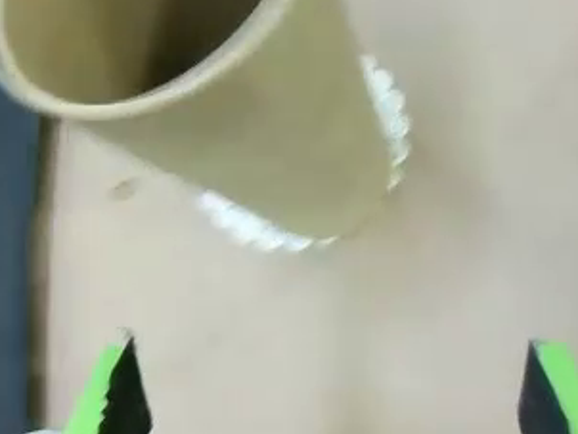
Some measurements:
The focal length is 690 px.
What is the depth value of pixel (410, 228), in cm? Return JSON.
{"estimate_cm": 27.6}

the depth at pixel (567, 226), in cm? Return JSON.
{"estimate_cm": 25.6}

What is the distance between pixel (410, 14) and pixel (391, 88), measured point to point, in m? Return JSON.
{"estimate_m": 0.039}

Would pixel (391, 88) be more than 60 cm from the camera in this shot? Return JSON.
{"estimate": false}

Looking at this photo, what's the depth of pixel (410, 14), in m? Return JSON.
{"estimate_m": 0.302}

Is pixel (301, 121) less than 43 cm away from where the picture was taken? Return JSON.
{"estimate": true}

